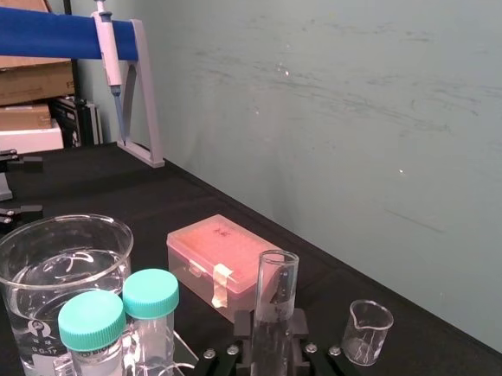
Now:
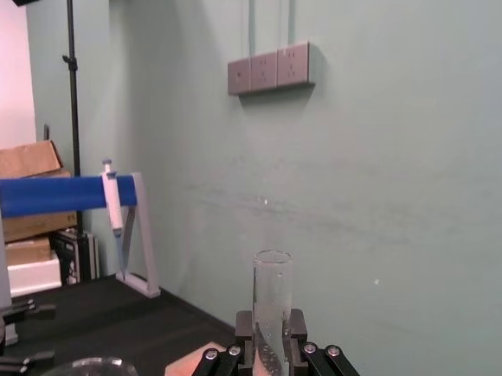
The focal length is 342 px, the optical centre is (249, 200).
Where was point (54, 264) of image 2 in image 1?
[56, 132]
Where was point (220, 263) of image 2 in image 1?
[229, 141]
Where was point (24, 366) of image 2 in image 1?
[9, 217]
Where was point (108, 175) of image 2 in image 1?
[102, 15]
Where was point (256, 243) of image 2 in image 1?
[271, 121]
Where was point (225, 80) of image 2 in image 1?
out of view
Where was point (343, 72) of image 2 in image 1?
out of view
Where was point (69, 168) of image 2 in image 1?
hidden
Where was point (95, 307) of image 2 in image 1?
[94, 172]
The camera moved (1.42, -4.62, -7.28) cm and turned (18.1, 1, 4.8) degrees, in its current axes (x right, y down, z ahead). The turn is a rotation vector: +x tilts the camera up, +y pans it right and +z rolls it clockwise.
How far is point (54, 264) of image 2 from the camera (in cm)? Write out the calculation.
Match in image 1: (56, 132)
Lens distortion: small
With the camera's turn undone = (56, 132) rotated by (-18.1, -1, -4.8) degrees = (49, 258)
Disparity in y = 258 - 264 = -6 px, too small to triangulate
Estimated depth ≈ 165.4 cm
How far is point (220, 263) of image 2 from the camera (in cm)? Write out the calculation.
Match in image 1: (229, 141)
Lens distortion: small
With the camera's turn undone = (229, 141) rotated by (-18.1, -1, -4.8) degrees = (223, 252)
Disparity in y = 252 - 263 = -11 px
Pixels from centre = 252 - 200 = 52 px
Depth = (focal length × move down - pixels from centre × move ahead) / disparity = (342 × (-4.62) - 52 × (-7.28)) / (-11) = (-1580.04 - (-378.56)) / (-11) = -1201.48 / (-11) = 109.2 cm
